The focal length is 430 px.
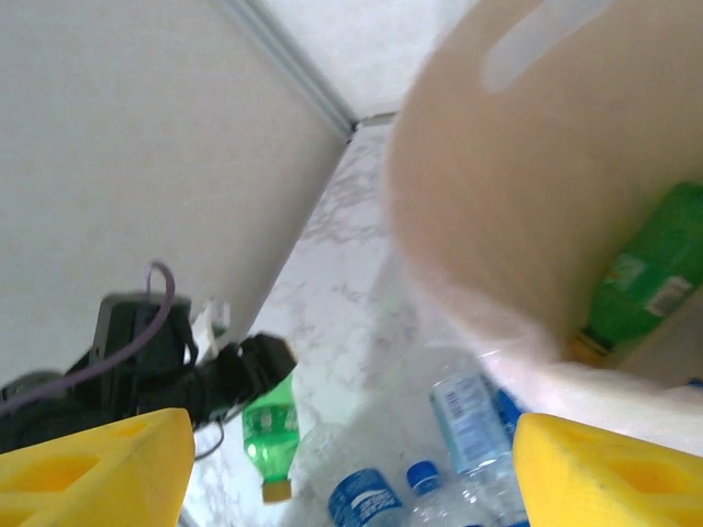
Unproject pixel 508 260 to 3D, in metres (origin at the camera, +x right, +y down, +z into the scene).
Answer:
(0.108, -0.004, 0.298)

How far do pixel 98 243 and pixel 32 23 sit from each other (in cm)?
28.3

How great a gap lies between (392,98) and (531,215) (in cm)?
54.2

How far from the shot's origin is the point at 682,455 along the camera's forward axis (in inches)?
2.76

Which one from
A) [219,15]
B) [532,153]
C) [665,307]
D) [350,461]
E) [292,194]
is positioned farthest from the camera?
[292,194]

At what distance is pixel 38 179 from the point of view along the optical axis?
55.7 cm

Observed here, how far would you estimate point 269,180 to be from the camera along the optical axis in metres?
0.81

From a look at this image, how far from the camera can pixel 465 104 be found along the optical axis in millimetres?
254

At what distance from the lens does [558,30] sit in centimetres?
25.4

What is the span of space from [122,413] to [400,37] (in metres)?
0.61

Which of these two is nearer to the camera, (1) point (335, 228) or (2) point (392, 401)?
(2) point (392, 401)

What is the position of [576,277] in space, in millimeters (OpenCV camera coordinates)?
(188, 8, 359)

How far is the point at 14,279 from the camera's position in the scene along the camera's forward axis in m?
0.55

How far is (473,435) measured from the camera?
1.200ft

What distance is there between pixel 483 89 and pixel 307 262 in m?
0.50

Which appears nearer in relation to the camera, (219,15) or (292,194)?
(219,15)

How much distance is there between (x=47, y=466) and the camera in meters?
0.07
